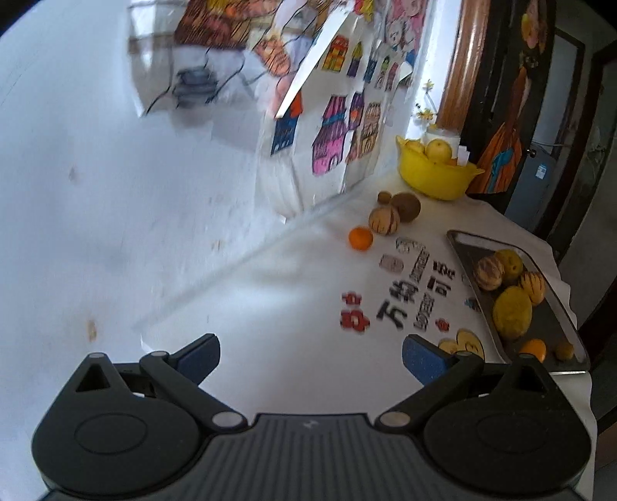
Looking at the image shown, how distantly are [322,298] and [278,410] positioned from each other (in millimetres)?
134

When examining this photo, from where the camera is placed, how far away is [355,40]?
270 millimetres

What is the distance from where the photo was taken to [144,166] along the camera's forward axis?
0.167m

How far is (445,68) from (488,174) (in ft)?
2.079

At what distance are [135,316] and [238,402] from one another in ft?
0.385

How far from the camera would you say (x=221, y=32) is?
151mm

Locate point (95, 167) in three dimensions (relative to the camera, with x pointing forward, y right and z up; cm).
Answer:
(13.3, -13.5, 6.2)

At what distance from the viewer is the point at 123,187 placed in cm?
16.0

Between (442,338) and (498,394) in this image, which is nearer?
(498,394)

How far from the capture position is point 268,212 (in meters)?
0.328

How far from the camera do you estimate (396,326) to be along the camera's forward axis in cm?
28.7

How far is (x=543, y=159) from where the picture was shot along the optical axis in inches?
55.35

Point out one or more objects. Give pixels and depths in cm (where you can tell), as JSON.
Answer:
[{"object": "yellow bowl", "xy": [436, 175], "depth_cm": 54.9}, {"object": "small orange", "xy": [533, 349]}, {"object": "metal tray", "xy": [461, 241], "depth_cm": 46.4}, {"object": "striped fruit", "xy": [384, 221], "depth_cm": 41.6}, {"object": "brown fruit", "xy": [406, 207], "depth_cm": 45.9}]

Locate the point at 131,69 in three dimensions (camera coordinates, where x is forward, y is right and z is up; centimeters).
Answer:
(11.6, -10.9, 12.0)

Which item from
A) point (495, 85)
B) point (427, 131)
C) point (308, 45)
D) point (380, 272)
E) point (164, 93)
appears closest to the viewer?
point (164, 93)

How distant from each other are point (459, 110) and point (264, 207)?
619 mm

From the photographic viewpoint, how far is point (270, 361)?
229mm

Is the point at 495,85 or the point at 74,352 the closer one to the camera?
the point at 74,352
